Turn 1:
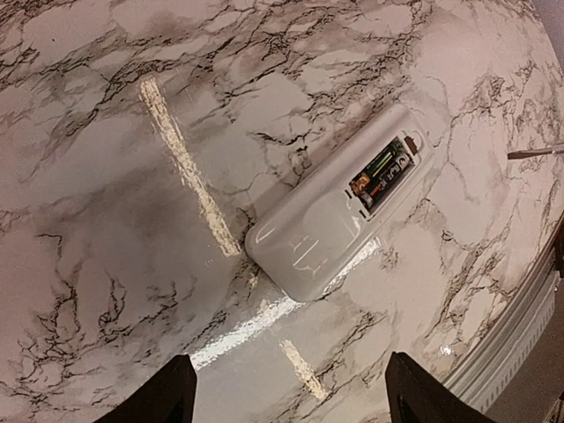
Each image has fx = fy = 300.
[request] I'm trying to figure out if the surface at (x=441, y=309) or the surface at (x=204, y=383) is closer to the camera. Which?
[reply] The surface at (x=204, y=383)
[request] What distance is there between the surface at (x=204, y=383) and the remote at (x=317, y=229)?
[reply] About 10.7 cm
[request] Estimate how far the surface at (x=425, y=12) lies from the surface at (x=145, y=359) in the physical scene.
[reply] About 32.7 cm
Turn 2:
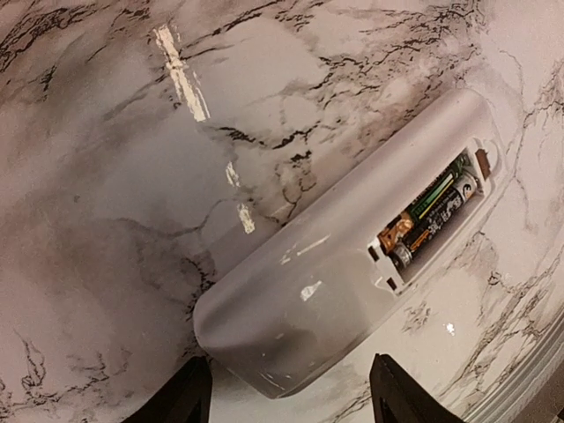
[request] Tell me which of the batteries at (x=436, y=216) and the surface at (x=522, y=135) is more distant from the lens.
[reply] The surface at (x=522, y=135)
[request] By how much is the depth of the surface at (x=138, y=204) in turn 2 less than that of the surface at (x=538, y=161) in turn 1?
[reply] 18.8 cm
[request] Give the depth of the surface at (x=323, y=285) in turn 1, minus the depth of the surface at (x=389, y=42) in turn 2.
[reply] 5.7 cm
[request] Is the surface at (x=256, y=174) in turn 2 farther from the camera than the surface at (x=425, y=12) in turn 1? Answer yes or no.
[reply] No
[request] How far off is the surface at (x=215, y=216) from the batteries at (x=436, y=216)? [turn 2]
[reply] About 7.0 cm
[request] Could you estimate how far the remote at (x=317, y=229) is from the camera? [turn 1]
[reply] About 14.3 cm
